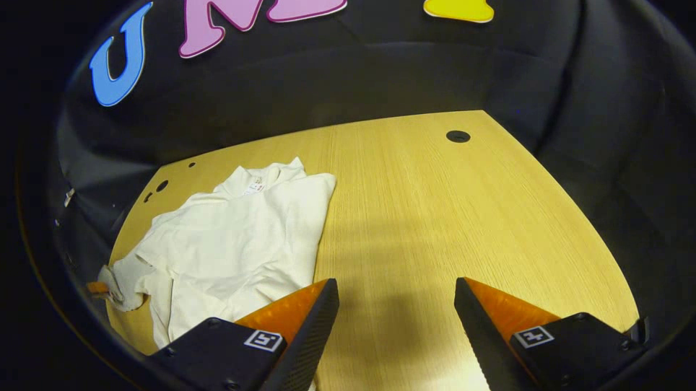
Question: Can you estimate how far the table near 445,229 is from the spot at 433,26? Roughly is fine.
Answer: About 45 cm

Question: I'm wondering how far the spot at 516,92 is from the spot at 222,266. Roughly is fine.
Answer: About 79 cm

Question: distance the spot at 477,188 and the spot at 422,310
Roughly is fine.
Answer: About 24 cm

